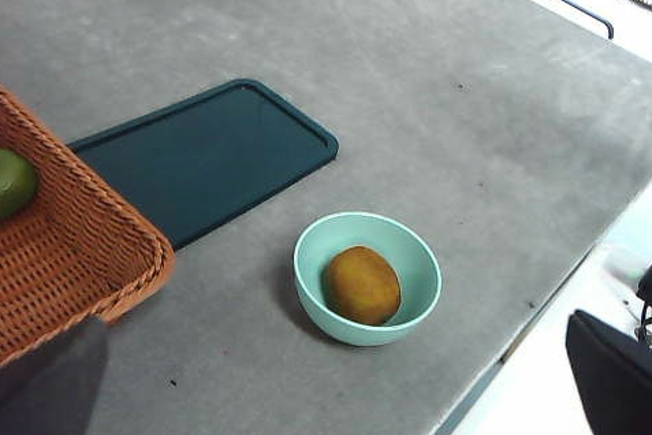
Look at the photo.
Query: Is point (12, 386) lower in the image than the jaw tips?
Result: Yes.
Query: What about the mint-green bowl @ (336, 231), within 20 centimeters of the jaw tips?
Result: no
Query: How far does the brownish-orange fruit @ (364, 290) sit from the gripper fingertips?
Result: Estimated at 37.1 centimeters.
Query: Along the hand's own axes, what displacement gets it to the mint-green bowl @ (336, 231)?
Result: Shift 0.4 centimeters left, 15.5 centimeters down and 37.8 centimeters forward.
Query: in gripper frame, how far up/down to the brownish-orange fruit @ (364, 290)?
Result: You'd move 18.1 centimeters down.
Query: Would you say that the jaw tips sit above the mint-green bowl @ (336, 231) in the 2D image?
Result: No.
